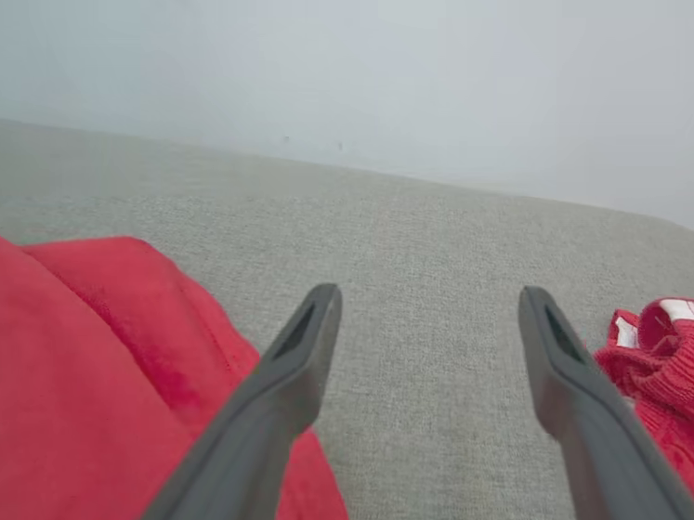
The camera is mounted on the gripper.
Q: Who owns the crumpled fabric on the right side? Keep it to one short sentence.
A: I can't tell who owns it from a photo.
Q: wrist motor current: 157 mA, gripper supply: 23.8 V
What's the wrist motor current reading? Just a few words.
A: 157 mA
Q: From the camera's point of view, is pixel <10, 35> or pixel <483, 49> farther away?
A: Pixel <10, 35>.
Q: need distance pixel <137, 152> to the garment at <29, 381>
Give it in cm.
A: Estimated: 24.2 cm.
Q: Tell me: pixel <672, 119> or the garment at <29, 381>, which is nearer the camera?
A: The garment at <29, 381> is closer to the camera.
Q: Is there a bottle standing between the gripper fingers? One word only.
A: No
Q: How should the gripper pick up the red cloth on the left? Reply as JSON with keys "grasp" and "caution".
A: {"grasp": "pinch a raised fold and lift slowly", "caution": "avoid dragging the fingers along the surface underneath"}
